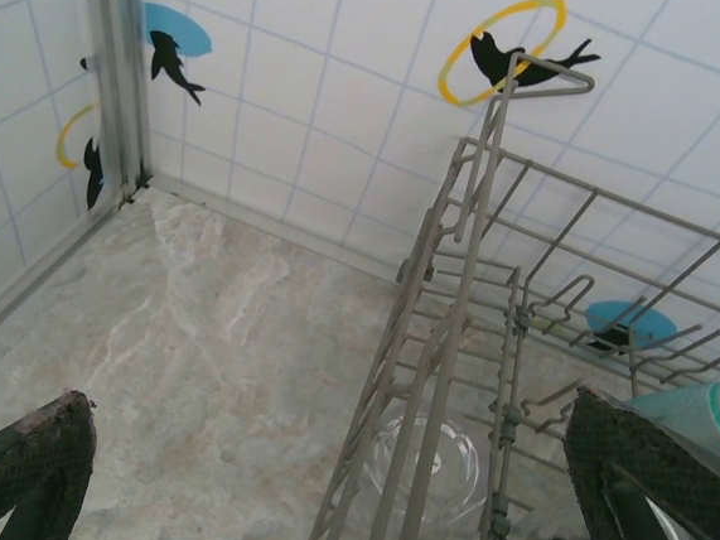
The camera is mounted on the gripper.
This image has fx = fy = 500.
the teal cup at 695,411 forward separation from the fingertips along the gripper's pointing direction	15.7 cm
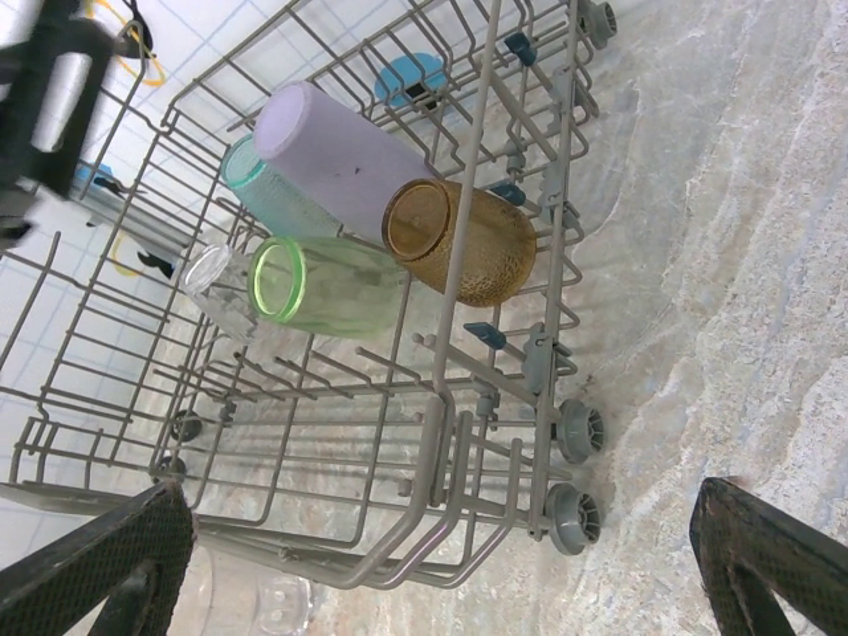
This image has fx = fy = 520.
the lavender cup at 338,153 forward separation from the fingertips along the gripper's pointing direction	30.3 cm
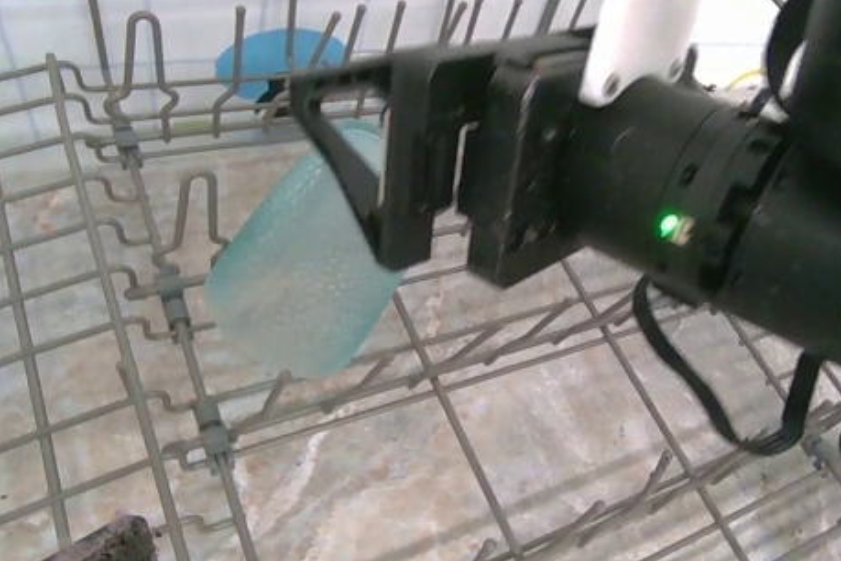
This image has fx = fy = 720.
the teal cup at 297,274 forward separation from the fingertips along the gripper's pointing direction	17.4 cm
